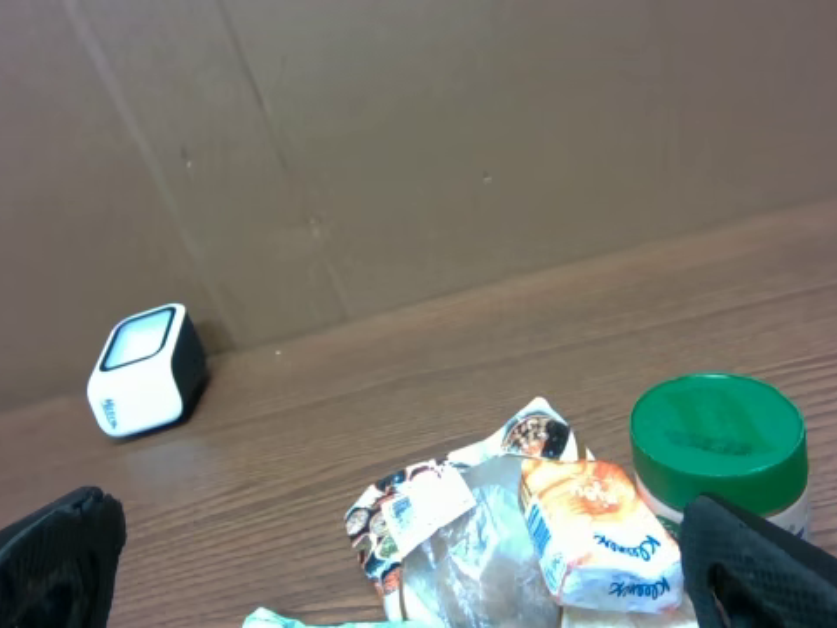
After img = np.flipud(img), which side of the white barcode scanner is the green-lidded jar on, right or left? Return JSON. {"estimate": "right"}
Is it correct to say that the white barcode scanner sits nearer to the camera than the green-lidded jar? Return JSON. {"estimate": "no"}
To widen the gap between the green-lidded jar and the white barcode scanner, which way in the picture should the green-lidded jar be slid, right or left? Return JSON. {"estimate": "right"}
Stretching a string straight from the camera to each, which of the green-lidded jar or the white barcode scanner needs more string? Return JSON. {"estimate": "the white barcode scanner"}
